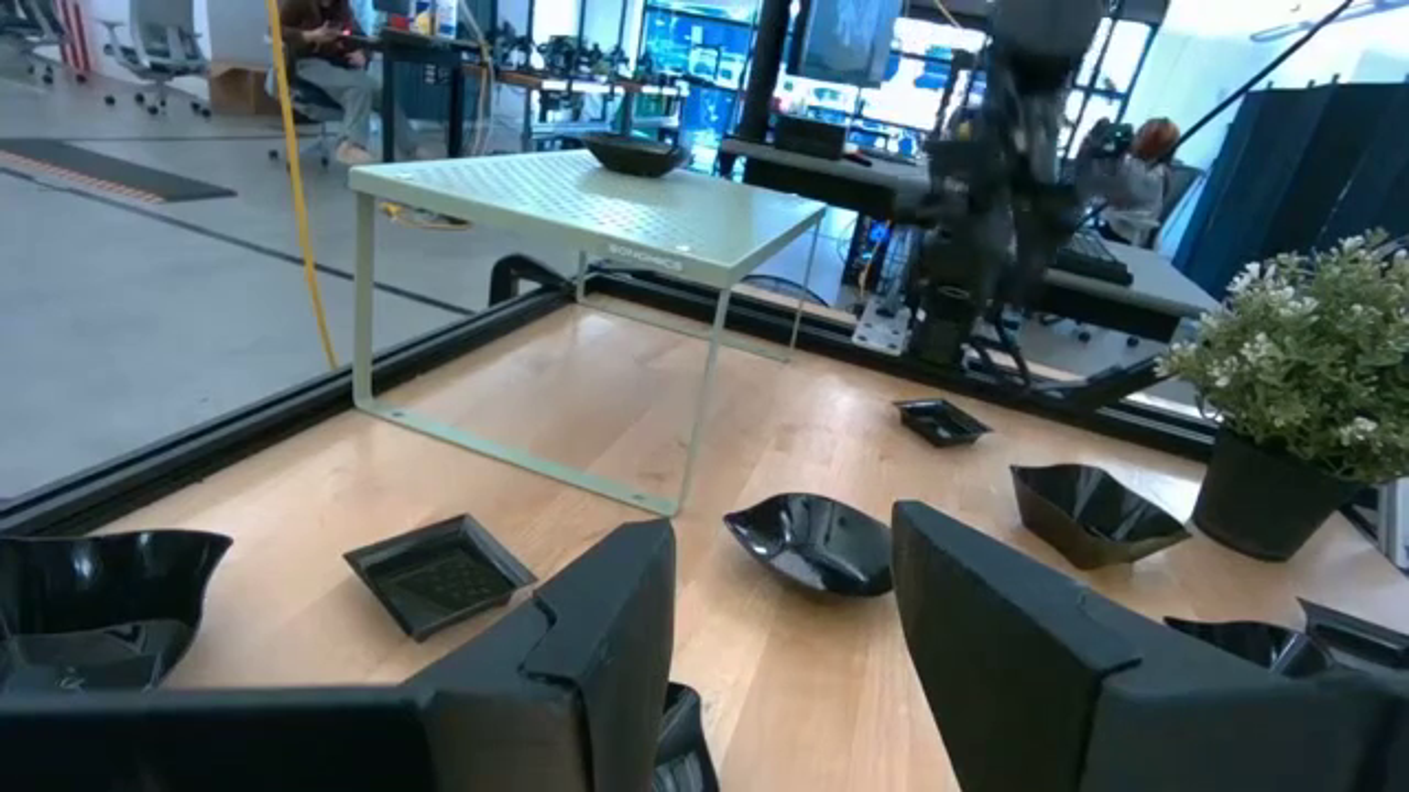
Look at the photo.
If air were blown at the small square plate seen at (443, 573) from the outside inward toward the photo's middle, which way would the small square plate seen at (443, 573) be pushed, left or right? right
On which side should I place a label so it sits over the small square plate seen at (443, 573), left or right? left
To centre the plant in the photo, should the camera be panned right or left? right
